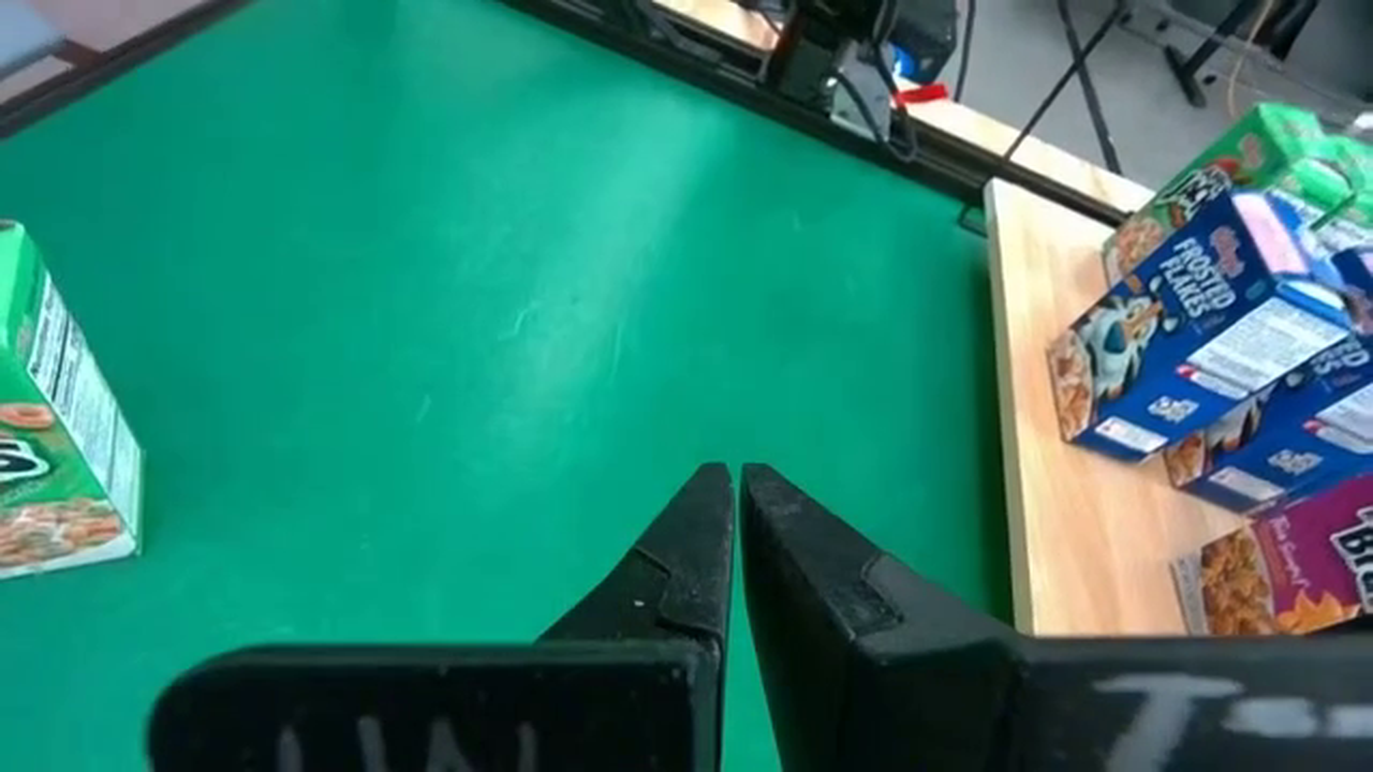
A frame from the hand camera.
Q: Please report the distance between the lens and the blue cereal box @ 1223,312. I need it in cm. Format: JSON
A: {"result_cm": 29.3}
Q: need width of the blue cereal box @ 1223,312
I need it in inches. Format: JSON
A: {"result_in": 3.2}
